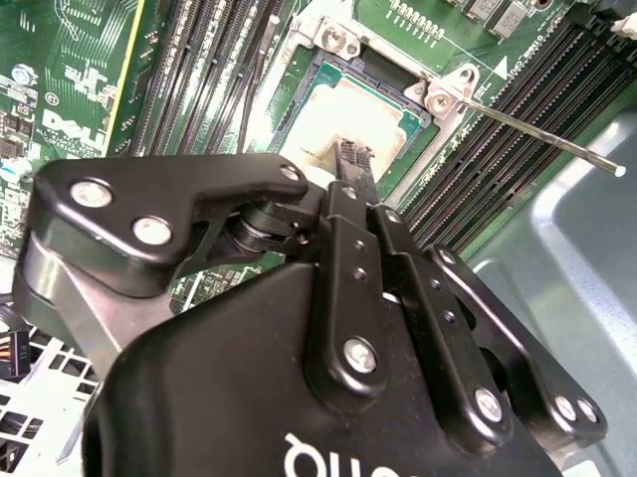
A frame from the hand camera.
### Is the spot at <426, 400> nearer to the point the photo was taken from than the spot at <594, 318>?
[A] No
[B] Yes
[B] Yes

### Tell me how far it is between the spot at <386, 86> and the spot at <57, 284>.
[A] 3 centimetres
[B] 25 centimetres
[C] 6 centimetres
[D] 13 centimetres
[D] 13 centimetres

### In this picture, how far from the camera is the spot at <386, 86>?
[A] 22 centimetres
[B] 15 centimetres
[B] 15 centimetres

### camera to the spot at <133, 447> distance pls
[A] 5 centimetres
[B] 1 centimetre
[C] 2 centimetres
[A] 5 centimetres

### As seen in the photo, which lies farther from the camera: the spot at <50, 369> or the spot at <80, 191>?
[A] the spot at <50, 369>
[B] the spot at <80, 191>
[A] the spot at <50, 369>

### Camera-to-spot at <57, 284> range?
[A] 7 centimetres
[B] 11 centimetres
[A] 7 centimetres

